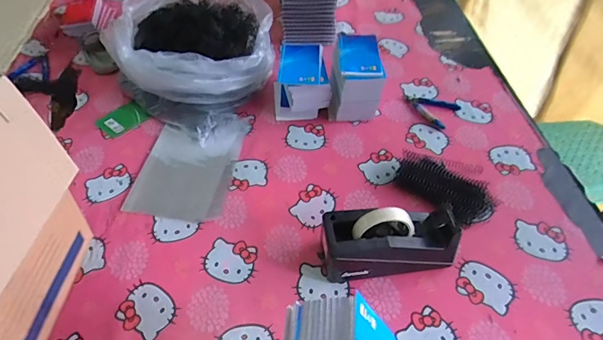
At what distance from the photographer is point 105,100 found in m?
0.910

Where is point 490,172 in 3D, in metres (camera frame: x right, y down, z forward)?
(0.364, 0.005, 0.770)

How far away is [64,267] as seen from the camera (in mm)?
537

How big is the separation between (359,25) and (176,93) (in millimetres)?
576

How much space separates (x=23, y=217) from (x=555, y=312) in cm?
72.4

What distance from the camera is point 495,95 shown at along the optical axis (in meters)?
0.893

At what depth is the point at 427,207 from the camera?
2.344 ft

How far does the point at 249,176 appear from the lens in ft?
2.493

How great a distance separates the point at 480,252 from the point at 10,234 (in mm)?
647

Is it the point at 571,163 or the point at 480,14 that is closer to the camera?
the point at 571,163

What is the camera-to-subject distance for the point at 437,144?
32.24 inches

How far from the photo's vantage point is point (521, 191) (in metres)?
0.748

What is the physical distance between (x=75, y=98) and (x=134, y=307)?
0.551m

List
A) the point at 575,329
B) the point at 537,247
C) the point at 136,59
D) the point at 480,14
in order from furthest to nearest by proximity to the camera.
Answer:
1. the point at 480,14
2. the point at 136,59
3. the point at 537,247
4. the point at 575,329

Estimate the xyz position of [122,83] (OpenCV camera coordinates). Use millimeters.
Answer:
(-405, -195, 905)

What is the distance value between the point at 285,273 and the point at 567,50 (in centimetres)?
149.6

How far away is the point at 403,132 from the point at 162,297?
56.0 cm

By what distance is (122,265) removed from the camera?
2.105ft

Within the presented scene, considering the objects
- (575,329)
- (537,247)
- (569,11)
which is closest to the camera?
(575,329)

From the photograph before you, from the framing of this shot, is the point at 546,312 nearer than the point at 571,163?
Yes

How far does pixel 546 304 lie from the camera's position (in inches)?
24.09

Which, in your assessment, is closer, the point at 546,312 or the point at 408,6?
the point at 546,312

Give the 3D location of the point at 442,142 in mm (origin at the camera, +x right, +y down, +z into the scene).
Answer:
(291, -58, 821)
